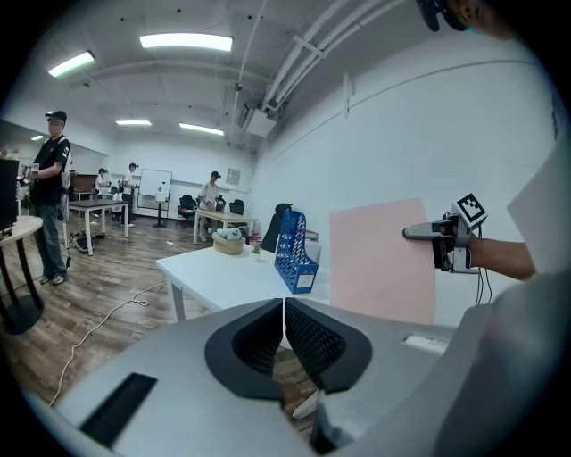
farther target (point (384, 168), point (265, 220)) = point (265, 220)
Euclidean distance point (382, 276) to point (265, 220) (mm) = 2651
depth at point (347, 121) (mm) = 999
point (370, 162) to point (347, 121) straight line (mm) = 550
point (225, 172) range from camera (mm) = 4650
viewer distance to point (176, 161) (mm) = 3802
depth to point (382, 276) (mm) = 256
